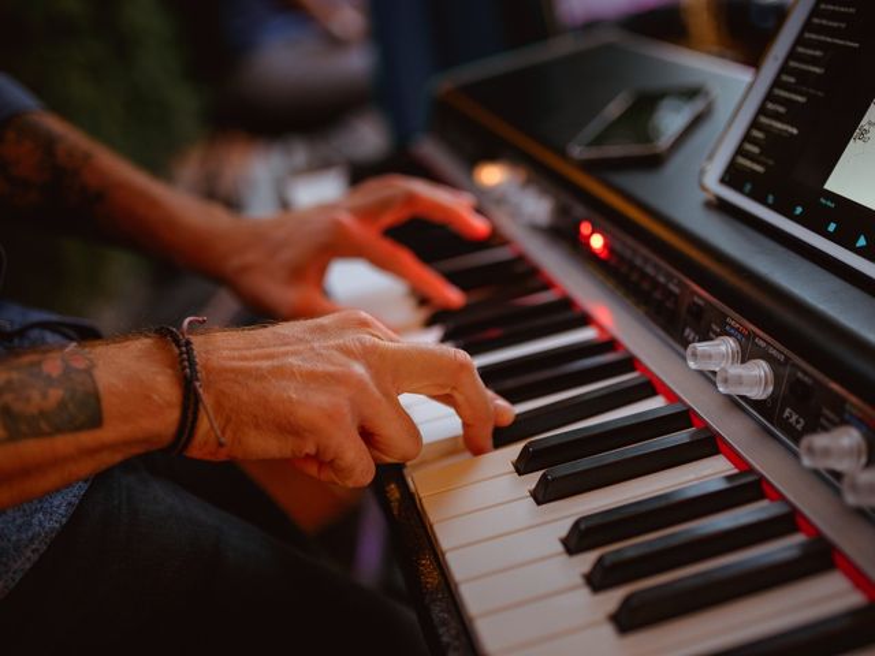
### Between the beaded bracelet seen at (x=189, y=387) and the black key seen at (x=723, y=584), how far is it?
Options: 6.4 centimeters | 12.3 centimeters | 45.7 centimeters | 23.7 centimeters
23.7 centimeters

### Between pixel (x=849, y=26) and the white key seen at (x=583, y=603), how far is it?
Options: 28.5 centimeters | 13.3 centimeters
28.5 centimeters

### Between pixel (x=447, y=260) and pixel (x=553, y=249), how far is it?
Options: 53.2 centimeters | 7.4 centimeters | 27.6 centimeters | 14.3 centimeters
7.4 centimeters

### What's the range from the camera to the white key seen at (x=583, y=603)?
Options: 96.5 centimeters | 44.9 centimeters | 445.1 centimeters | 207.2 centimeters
44.9 centimeters

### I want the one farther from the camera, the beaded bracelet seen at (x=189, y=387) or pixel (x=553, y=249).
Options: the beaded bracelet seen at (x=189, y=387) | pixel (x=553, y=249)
pixel (x=553, y=249)

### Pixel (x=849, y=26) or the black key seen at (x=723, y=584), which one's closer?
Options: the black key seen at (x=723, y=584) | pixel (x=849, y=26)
the black key seen at (x=723, y=584)

